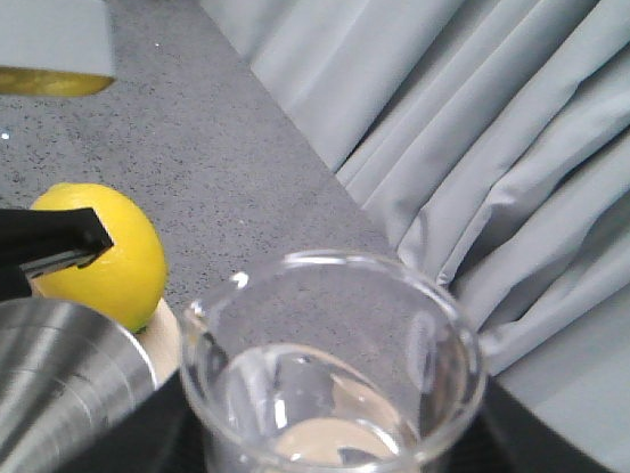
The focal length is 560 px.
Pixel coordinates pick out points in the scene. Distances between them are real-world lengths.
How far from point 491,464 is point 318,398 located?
0.161 feet

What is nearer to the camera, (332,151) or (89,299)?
(89,299)

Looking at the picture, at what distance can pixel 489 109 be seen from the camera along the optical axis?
1.806ft

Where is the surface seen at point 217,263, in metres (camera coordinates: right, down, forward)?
(-0.077, 0.021, 0.440)

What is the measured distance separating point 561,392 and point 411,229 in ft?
0.743

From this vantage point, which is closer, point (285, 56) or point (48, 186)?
point (48, 186)

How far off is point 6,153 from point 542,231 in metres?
0.443

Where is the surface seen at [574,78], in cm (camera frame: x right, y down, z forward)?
(22.3, -13.6, 47.5)

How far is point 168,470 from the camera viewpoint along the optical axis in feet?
0.260

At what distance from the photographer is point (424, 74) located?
0.607 m

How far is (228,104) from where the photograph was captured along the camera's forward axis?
62.2cm

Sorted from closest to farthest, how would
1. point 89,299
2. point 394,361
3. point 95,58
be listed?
point 394,361 → point 95,58 → point 89,299

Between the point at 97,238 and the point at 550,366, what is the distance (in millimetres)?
494

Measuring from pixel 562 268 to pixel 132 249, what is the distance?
0.411 m

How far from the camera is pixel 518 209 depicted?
52.4 cm

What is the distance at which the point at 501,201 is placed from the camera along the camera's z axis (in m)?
0.521

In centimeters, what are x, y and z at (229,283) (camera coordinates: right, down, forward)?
(-1.6, 0.9, 10.5)

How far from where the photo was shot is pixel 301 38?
2.255 feet

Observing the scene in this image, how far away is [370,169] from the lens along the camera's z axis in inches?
24.91

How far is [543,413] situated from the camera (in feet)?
1.894

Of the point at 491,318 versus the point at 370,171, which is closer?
the point at 491,318

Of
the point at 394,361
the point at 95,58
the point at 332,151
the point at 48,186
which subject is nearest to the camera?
the point at 394,361

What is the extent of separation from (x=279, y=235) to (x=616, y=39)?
33.3 centimetres
